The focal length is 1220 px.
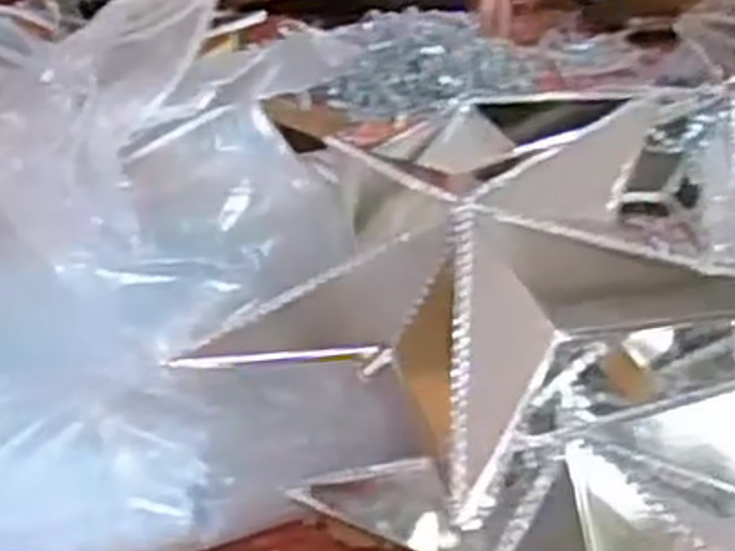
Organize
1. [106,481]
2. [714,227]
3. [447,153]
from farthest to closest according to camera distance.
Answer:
[447,153], [714,227], [106,481]

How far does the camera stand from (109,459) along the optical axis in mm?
533

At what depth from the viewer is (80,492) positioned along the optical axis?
52.6 cm

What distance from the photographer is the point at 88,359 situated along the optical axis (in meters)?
0.554

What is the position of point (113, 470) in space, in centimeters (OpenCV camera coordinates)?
(-11.1, 8.5, 53.1)

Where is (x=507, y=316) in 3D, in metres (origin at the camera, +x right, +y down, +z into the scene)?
(0.055, 0.016, 0.488)

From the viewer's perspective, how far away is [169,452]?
1.763 ft

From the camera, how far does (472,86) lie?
1.123 m

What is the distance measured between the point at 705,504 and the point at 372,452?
5.54 inches

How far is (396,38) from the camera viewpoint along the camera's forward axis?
1.133 meters

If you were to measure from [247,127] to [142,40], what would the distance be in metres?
0.087

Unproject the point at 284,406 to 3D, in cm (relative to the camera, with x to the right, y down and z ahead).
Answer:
(-3.8, 5.9, 55.1)

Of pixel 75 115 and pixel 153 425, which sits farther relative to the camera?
pixel 75 115

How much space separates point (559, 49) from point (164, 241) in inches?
29.61

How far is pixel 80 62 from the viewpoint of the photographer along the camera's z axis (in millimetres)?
621

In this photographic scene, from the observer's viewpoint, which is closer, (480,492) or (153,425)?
(480,492)

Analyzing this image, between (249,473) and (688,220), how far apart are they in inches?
9.56

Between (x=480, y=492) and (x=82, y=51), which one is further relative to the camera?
(x=82, y=51)

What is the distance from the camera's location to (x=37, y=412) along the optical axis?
0.545m

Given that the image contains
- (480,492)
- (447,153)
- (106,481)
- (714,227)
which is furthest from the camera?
(447,153)

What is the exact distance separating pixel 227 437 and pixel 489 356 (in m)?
0.138

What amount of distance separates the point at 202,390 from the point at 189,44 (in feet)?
0.625

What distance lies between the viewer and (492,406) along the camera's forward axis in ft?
1.511
